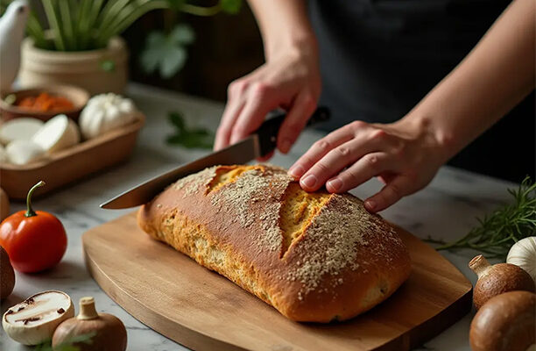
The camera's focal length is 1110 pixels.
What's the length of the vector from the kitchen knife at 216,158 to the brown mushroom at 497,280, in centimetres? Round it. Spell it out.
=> thirty-six centimetres
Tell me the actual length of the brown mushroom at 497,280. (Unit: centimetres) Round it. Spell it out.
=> five centimetres
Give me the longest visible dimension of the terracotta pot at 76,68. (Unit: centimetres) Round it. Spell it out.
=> fifteen centimetres
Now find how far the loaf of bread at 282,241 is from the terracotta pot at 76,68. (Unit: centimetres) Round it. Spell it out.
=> sixty centimetres
